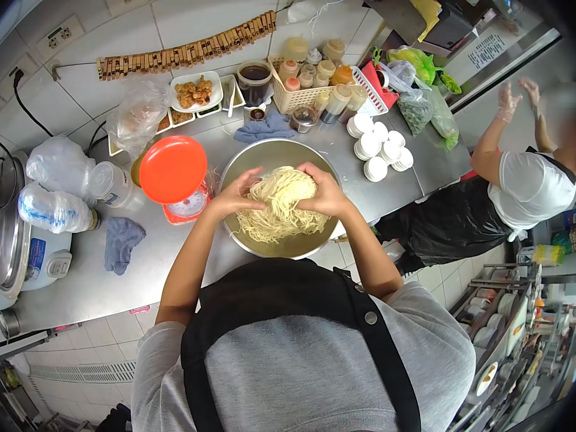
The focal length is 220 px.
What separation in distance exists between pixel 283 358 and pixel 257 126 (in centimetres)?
60.8

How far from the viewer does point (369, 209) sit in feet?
2.287

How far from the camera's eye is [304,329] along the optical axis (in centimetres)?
21.8

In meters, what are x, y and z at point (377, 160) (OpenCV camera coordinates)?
(0.287, -0.178, 0.655)

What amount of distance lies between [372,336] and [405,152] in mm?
657

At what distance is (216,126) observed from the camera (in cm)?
63.4

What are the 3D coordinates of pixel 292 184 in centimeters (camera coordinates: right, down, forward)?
(0.8, -5.8, 40.6)

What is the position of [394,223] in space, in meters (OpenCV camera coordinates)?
(0.664, 0.044, 1.277)

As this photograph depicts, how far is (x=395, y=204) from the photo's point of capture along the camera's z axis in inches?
28.45

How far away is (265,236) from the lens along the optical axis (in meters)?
0.583

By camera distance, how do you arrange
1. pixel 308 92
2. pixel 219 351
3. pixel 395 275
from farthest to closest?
pixel 308 92 > pixel 395 275 > pixel 219 351

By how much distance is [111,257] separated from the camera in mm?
485

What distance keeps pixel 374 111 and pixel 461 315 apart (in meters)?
1.812

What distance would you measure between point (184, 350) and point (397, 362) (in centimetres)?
22.7

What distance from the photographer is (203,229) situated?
397 mm

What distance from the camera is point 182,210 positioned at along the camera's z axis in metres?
0.542

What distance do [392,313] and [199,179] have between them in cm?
44.0

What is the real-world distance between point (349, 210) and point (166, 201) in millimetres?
394

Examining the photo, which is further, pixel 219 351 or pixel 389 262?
pixel 389 262

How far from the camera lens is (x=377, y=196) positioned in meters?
0.705

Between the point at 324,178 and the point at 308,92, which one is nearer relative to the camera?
the point at 324,178

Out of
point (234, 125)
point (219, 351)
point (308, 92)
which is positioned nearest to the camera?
point (219, 351)

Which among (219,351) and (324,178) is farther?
(324,178)
